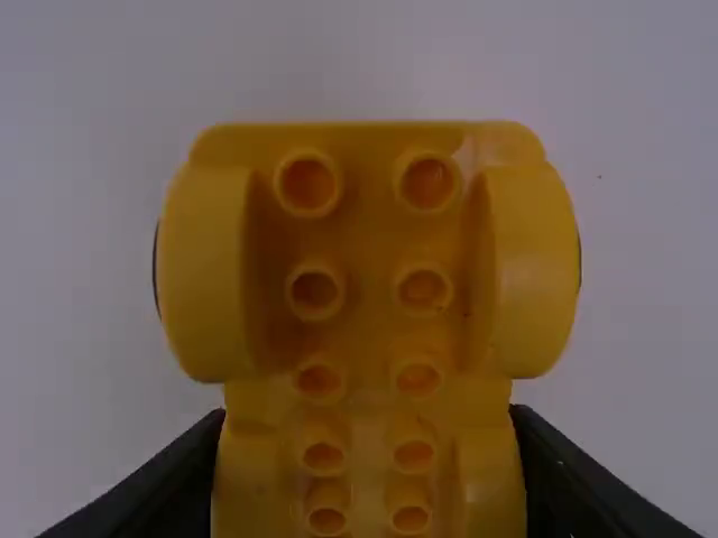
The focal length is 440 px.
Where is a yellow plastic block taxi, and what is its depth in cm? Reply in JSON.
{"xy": [365, 258], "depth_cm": 6.9}
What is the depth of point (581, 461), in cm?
7.0
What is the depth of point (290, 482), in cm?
7.9
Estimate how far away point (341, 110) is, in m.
0.129
